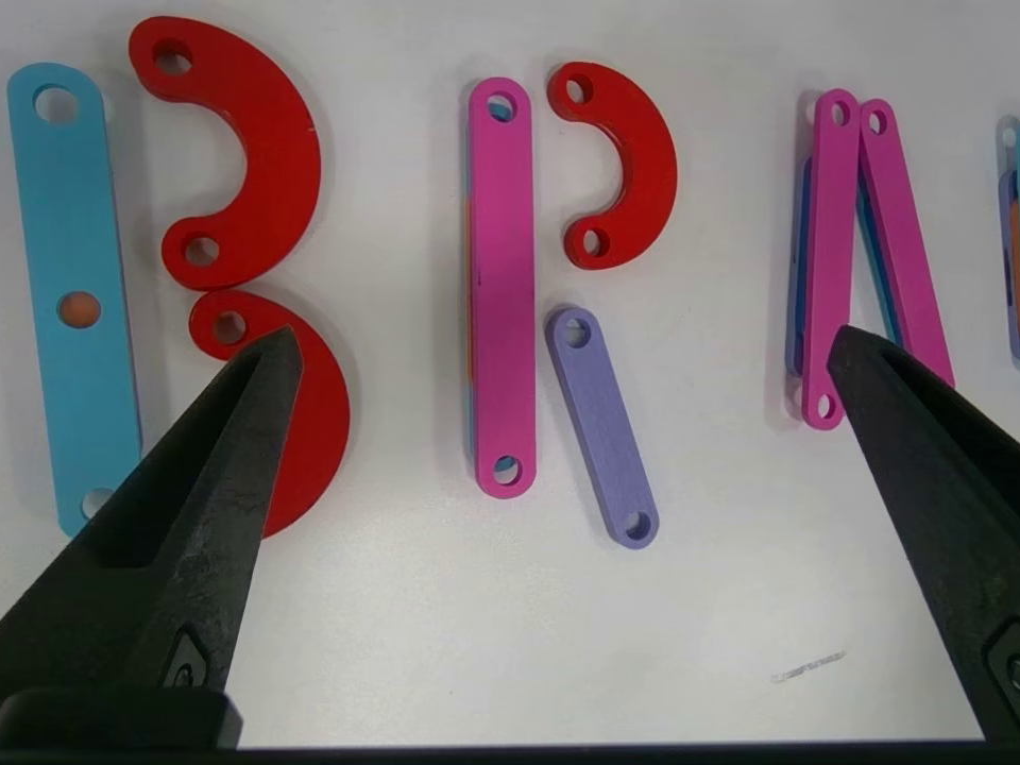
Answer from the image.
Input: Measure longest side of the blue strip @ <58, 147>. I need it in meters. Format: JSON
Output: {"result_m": 0.106}
